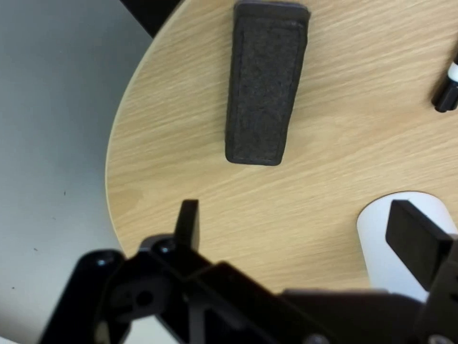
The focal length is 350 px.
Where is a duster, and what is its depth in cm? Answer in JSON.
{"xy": [265, 91], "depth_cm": 26.1}
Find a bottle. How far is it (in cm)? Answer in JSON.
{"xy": [376, 243], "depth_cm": 35.4}
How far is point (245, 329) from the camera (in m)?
0.08
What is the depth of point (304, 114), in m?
0.30
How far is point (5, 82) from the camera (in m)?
0.53
